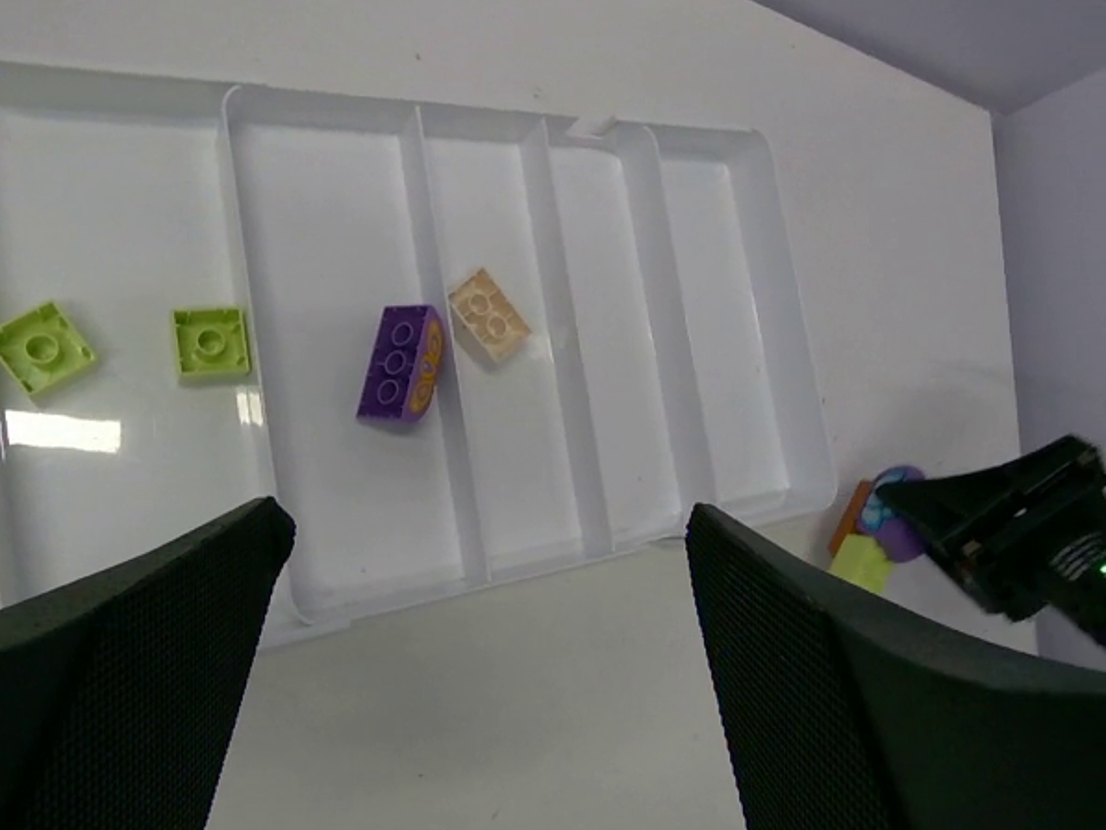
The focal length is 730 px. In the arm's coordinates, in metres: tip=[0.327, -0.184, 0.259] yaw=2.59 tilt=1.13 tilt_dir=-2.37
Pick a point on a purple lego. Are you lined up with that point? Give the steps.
Purple lego: pixel (408, 347)
Where the gripper would land if lowered vertically: (276, 540)
Gap right in the picture: about 0.054 m
Gap up in the picture: about 0.100 m
Picture right, in the arm's axes = (cos(yaw), sin(yaw)) = (cos(2.59), sin(2.59)) = (-0.852, 0.524)
Picture up, in the arm's axes = (-sin(yaw), cos(yaw)) = (-0.524, -0.852)
Move = gap right * picture right + gap up * picture up = 0.054 * (-0.852, 0.524) + 0.100 * (-0.524, -0.852) = (-0.098, -0.057) m
Target = tip + move = (0.327, -0.184) + (-0.098, -0.057) = (0.229, -0.241) m
Length of the move = sqrt((-0.098)^2 + (-0.057)^2) = 0.113 m
Lined up (within 0.02 m)? 0.113 >= 0.02, so no
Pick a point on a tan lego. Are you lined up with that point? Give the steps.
Tan lego: pixel (478, 301)
Where the gripper would land if lowered vertically: (276, 540)
Gap right in the picture: about 0.096 m
Gap up in the picture: about 0.136 m
Picture right, in the arm's axes = (cos(yaw), sin(yaw)) = (cos(2.59), sin(2.59)) = (-0.852, 0.524)
Picture up, in the arm's axes = (-sin(yaw), cos(yaw)) = (-0.524, -0.852)
Move = gap right * picture right + gap up * picture up = 0.096 * (-0.852, 0.524) + 0.136 * (-0.524, -0.852) = (-0.153, -0.066) m
Target = tip + move = (0.327, -0.184) + (-0.153, -0.066) = (0.174, -0.250) m
Length of the move = sqrt((-0.153)^2 + (-0.066)^2) = 0.167 m
Lined up (within 0.02 m)? 0.167 >= 0.02, so no
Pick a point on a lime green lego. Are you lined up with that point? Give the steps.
Lime green lego: pixel (37, 347)
Where the gripper would land if lowered vertically: (276, 540)
Gap right in the picture: about -0.110 m
Gap up in the picture: about 0.080 m
Picture right, in the arm's axes = (cos(yaw), sin(yaw)) = (cos(2.59), sin(2.59)) = (-0.852, 0.524)
Picture up, in the arm's axes = (-sin(yaw), cos(yaw)) = (-0.524, -0.852)
Move = gap right * picture right + gap up * picture up = -0.110 * (-0.852, 0.524) + 0.080 * (-0.524, -0.852) = (0.052, -0.126) m
Target = tip + move = (0.327, -0.184) + (0.052, -0.126) = (0.379, -0.310) m
Length of the move = sqrt(0.052^2 + (-0.126)^2) = 0.136 m
Lined up (within 0.02 m)? 0.136 >= 0.02, so no
